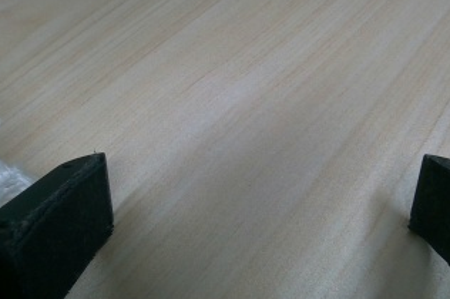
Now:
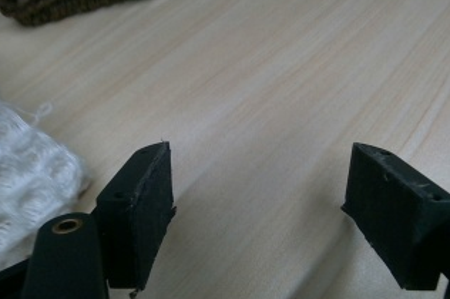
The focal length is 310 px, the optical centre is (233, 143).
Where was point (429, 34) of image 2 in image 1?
[440, 28]
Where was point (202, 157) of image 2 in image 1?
[185, 174]
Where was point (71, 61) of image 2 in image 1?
[39, 65]
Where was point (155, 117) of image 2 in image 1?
[132, 128]
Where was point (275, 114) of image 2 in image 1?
[268, 122]
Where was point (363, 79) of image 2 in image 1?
[368, 80]
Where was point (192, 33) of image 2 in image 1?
[176, 31]
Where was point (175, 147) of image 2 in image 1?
[153, 162]
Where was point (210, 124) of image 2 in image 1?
[193, 135]
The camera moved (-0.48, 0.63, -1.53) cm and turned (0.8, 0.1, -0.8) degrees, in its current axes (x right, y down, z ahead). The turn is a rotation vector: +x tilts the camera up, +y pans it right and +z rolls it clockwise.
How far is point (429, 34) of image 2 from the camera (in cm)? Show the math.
In image 1: (440, 28)
Lens distortion: small
With the camera's turn undone = (440, 28) rotated by (-0.8, -0.1, 0.8) degrees = (440, 36)
Shift in x = 440 - 429 = 11 px
Pixels from centre = 440 - 233 = 207 px
Depth = (focal length * move right - pixels from centre * move ahead) / shift = (310 * (-0.48) - 207 * (-1.53)) / 11 = (-148.8 - (-316.71)) / 11 = 167.91 / 11 = 15.3 cm
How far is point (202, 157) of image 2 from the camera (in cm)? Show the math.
In image 1: (185, 174)
Lens distortion: small
With the camera's turn undone = (185, 174) rotated by (-0.8, -0.1, 0.8) degrees = (184, 178)
Shift in y = 178 - 157 = 21 px
Pixels from centre = 178 - 143 = 35 px
Depth = (focal length * move down - pixels from centre * move ahead) / shift = (310 * 0.63 - 35 * (-1.53)) / 21 = (195.3 - (-53.55)) / 21 = 248.85 / 21 = 11.8 cm
